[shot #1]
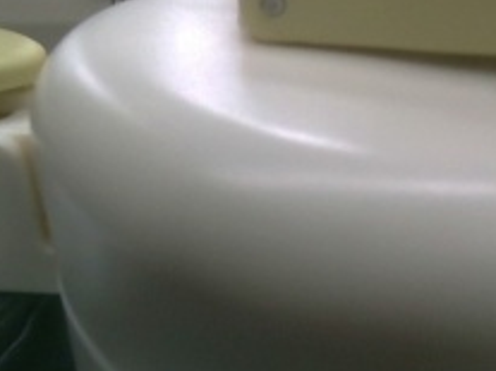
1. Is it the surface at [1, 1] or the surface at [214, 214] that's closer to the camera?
The surface at [214, 214].
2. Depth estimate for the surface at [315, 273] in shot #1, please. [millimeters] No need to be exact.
42 mm from the camera.
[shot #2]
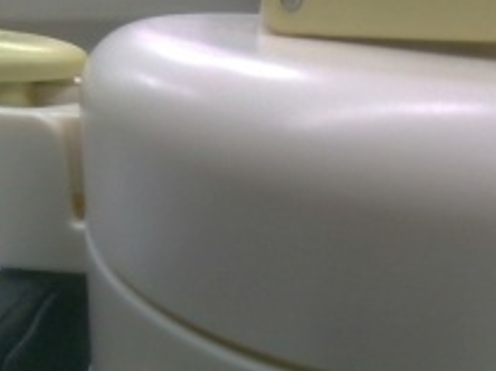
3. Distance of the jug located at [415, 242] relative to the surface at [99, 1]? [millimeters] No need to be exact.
Straight line: 1417 mm.
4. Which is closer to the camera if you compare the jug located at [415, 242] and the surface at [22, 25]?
The closer one is the jug located at [415, 242].
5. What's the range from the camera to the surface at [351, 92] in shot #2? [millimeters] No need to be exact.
I'd estimate 41 mm.
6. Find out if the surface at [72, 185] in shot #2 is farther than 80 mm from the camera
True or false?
False.
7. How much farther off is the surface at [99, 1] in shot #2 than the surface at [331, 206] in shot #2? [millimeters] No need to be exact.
Around 1289 mm, I think.
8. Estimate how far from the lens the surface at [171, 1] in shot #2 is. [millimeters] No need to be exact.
1412 mm or so.
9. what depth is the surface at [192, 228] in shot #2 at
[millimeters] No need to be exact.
46 mm from the camera.
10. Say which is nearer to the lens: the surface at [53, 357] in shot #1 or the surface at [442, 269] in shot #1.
Going with the surface at [442, 269] in shot #1.
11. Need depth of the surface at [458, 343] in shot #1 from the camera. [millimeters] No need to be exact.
It's roughly 41 mm from the lens.
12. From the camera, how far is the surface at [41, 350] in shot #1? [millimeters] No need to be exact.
Maybe 73 mm.
